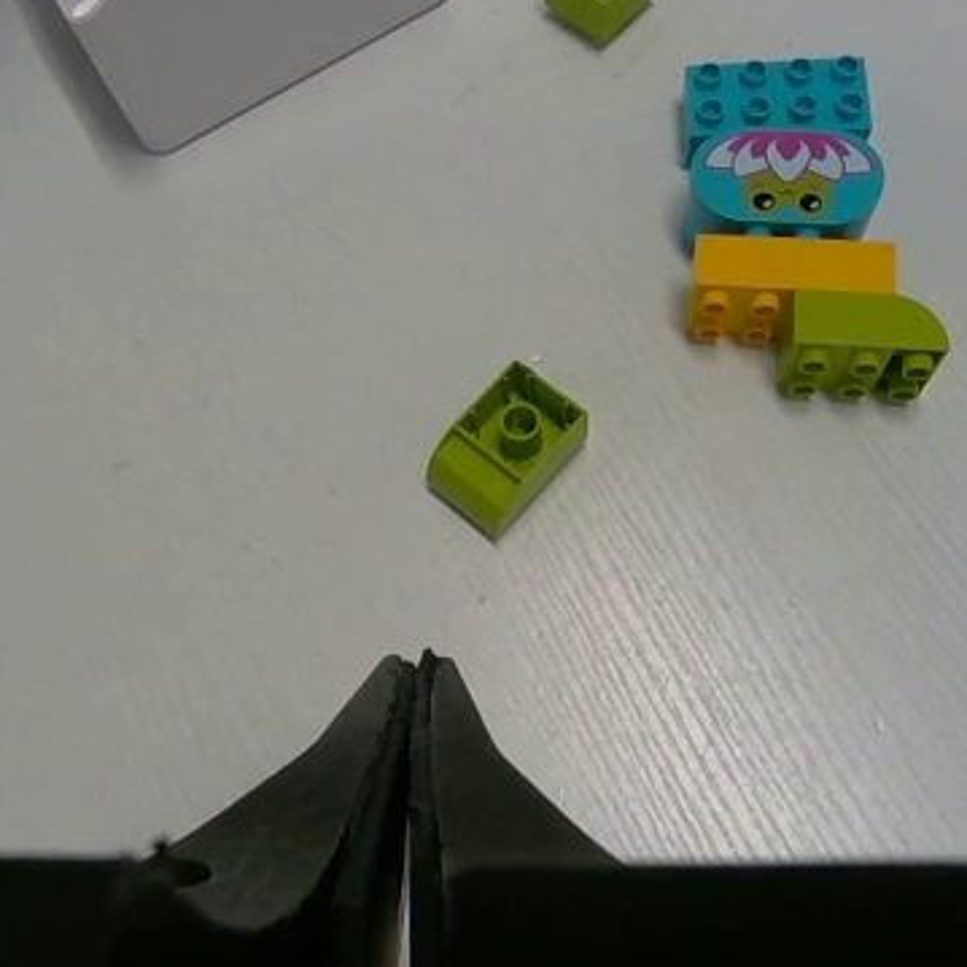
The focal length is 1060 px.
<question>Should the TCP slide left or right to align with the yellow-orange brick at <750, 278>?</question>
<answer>Right, that's it.</answer>
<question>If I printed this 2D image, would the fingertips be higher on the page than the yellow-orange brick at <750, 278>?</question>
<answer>No.</answer>
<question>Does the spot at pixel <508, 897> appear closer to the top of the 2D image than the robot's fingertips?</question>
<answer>No.</answer>
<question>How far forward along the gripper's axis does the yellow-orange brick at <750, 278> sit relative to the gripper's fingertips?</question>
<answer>0.21 m or so.</answer>
